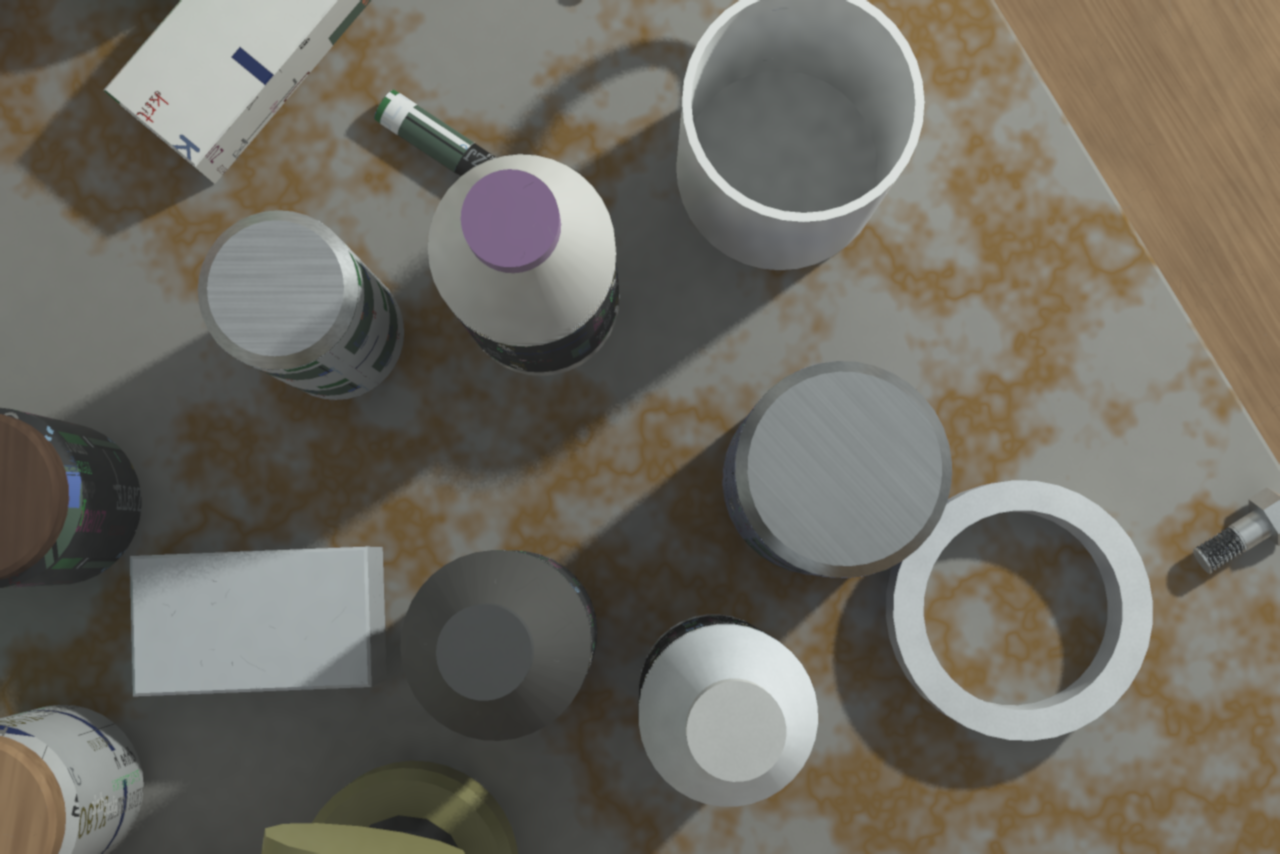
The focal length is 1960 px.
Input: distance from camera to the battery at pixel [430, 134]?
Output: 30.2 inches.
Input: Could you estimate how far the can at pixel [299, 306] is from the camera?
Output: Estimated at 25.3 inches.
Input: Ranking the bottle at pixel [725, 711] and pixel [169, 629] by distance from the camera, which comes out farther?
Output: Pixel [169, 629].
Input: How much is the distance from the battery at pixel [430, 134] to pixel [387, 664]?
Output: Roughly 8.2 inches in a straight line.
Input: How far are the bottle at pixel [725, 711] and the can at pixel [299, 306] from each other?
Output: Straight line: 7.6 inches.
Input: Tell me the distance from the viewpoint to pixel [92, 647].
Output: Roughly 30.2 inches.
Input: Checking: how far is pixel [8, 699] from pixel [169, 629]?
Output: Roughly 3.6 inches in a straight line.
